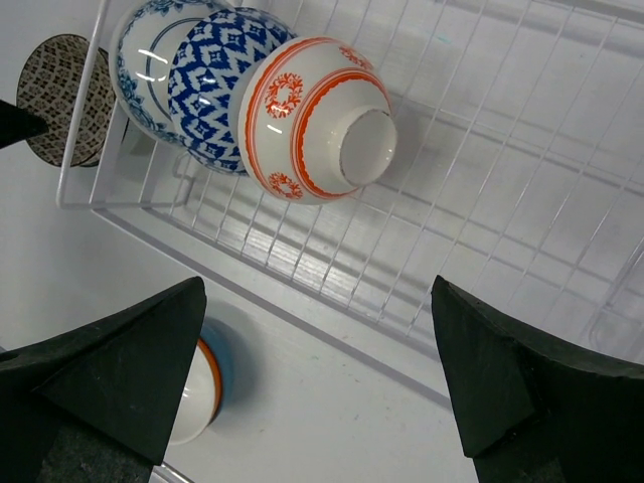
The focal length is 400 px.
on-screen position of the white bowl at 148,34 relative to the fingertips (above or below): Above.
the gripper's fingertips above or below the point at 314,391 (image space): Above.
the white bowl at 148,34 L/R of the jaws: Left.
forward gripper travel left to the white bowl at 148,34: 18.3 centimeters.
